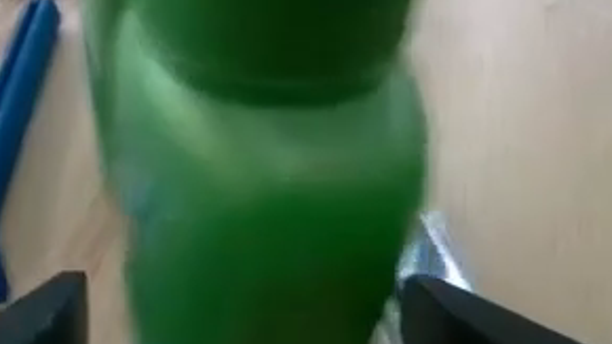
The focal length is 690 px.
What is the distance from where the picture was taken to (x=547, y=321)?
0.14m

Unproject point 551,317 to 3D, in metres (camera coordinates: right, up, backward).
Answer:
(0.047, -0.029, -0.145)

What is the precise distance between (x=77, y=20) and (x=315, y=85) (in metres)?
0.17

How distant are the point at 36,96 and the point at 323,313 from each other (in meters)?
0.14

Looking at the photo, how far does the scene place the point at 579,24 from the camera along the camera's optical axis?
231mm

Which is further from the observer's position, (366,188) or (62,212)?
(62,212)

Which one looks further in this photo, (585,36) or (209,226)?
(585,36)

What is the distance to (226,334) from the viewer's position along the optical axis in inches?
2.41

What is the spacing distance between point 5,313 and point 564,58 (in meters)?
0.18

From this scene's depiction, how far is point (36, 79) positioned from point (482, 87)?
121 mm

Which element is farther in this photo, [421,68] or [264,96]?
[421,68]

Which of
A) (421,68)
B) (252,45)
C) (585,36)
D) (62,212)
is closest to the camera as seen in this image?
(252,45)

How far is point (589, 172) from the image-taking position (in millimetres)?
179

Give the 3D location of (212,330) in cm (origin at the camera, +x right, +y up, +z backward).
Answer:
(-0.9, -1.4, -6.1)

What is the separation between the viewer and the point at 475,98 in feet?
0.64

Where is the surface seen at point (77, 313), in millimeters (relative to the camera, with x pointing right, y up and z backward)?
(-33, -20, -94)

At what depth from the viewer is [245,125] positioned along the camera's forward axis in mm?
52

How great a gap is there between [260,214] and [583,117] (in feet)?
0.54

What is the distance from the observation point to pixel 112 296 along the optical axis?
0.13 meters

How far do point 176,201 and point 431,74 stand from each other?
156mm

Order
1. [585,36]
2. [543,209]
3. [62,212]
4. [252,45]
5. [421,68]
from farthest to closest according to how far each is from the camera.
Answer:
1. [585,36]
2. [421,68]
3. [543,209]
4. [62,212]
5. [252,45]

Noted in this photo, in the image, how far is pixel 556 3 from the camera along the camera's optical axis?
0.24 metres

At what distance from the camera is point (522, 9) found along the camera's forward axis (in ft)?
0.77
